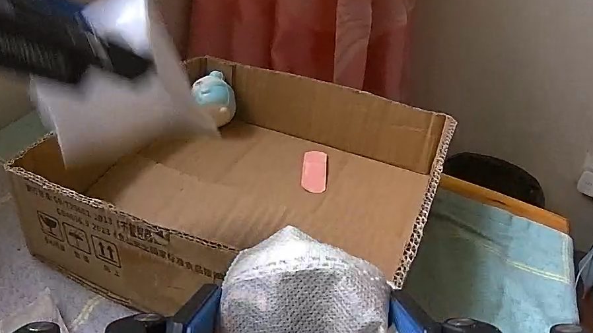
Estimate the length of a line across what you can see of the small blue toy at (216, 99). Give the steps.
True span ≈ 5.0 cm
Endpoints: (202, 77), (230, 120)
Apparent span = √((230 - 202)² + (120 - 77)²) = 51 px
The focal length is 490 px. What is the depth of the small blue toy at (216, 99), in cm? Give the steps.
Depth = focal length · true span / apparent span = 490 · 5.0 / 51 = 48.0 cm
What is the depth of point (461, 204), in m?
0.435
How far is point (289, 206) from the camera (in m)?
0.383
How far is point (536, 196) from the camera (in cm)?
104.1
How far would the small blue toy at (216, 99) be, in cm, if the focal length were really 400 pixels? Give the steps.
Depth = focal length · true span / apparent span = 400 · 5.0 / 51 = 39.2 cm
